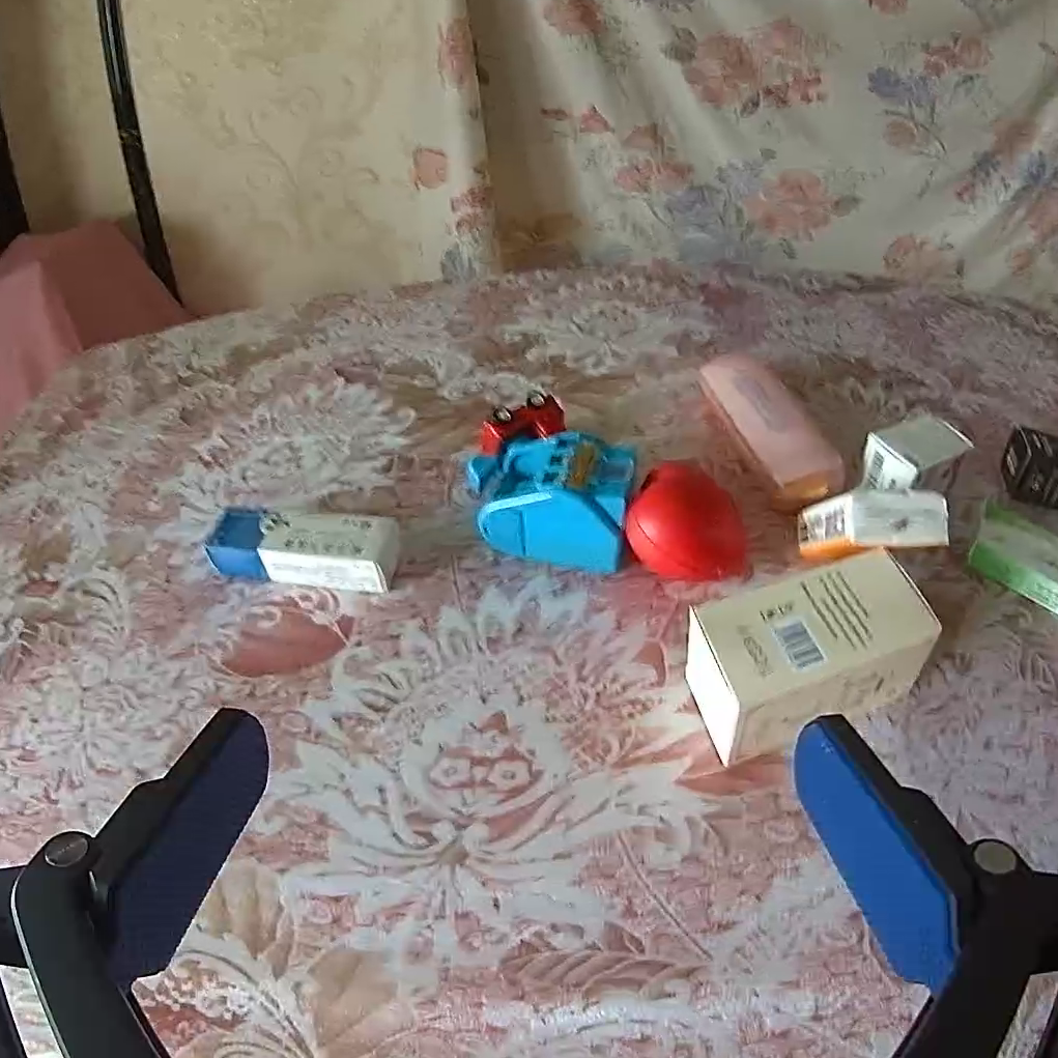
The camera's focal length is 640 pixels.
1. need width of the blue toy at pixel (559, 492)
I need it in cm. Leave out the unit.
6.7
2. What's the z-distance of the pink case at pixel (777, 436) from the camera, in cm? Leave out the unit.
34.6
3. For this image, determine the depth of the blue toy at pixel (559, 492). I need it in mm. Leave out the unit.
304
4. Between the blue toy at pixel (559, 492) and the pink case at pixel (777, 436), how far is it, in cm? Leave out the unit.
14.0
